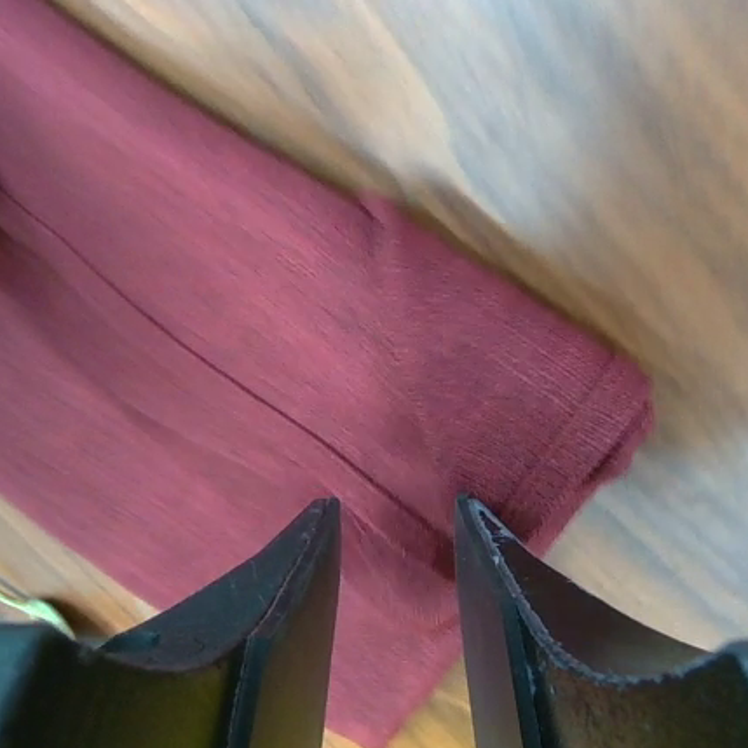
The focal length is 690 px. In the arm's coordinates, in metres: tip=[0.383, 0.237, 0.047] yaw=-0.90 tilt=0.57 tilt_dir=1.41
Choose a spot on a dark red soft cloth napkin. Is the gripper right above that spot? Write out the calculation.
Dark red soft cloth napkin: at (168, 339)
Spot straight below the gripper: (432, 463)
Gap right in the image ≈ -0.080 m
Gap up in the image ≈ 0.020 m
Image right, in the arm's axes = (cos(yaw), sin(yaw)) = (cos(-0.90), sin(-0.90)) = (0.622, -0.783)
Image up, in the arm's axes = (-sin(yaw), cos(yaw)) = (0.783, 0.622)
Move = gap right · image right + gap up · image up = -0.080 · (0.622, -0.783) + 0.020 · (0.783, 0.622) = (-0.034, 0.075) m
Goal = tip + move = (0.383, 0.237) + (-0.034, 0.075) = (0.349, 0.312) m
Length of the move = √((-0.034)² + 0.075²) = 0.082 m
Lined up (within 0.02 m)? 0.082 ≥ 0.02, so no
